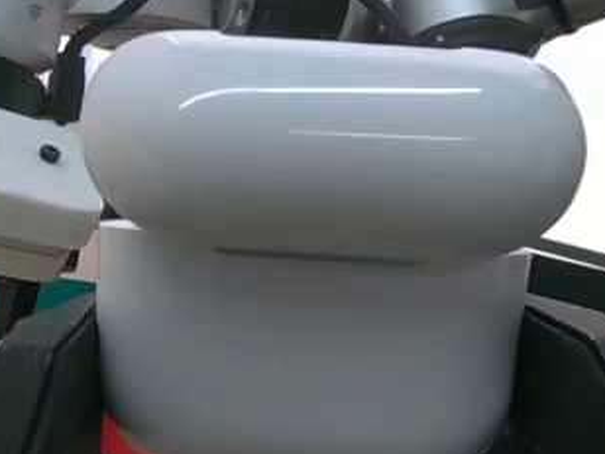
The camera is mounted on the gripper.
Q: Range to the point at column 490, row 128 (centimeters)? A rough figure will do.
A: 7
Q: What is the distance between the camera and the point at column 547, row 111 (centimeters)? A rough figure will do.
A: 8
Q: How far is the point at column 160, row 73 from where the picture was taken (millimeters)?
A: 73
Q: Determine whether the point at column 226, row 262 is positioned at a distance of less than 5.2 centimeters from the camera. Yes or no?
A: No
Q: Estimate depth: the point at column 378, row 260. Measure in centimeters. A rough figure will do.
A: 8
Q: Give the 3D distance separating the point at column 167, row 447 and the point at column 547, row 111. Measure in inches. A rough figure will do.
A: 2
